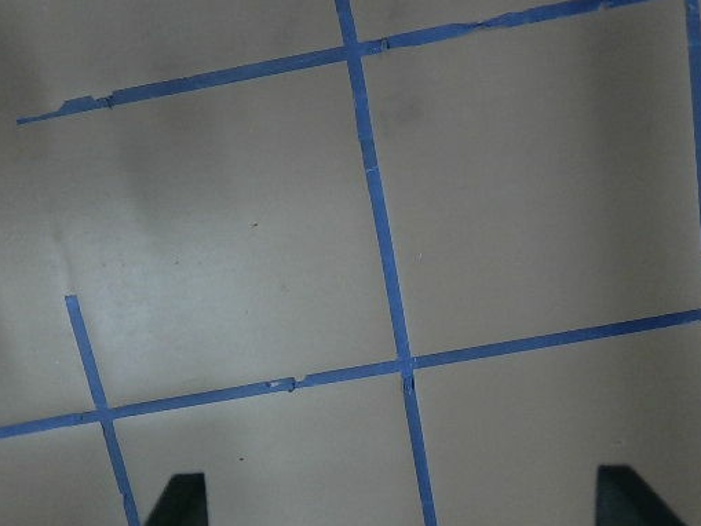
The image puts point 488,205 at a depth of 0.48 metres.
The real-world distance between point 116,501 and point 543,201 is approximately 0.43 metres.
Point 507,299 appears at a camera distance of 0.50 metres.
